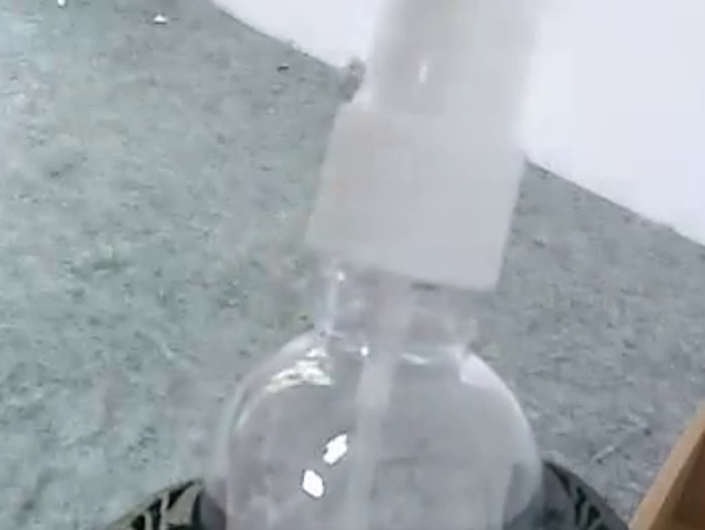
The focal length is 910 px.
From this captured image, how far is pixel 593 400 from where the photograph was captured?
40.8 cm

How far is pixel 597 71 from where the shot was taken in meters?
0.529

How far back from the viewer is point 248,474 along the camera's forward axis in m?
0.118

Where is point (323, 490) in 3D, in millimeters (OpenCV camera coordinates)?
(-4, 29, 114)

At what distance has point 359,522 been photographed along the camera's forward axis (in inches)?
4.49

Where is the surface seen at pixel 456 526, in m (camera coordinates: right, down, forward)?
(0.013, 0.034, 0.115)

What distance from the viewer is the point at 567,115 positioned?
1.819 feet

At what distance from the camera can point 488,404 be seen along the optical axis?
11.7cm

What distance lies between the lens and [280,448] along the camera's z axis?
0.381ft

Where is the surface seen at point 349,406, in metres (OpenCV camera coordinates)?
(0.000, 0.018, 0.113)

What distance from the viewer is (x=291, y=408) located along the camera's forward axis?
0.382 ft

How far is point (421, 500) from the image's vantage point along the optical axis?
0.372 ft
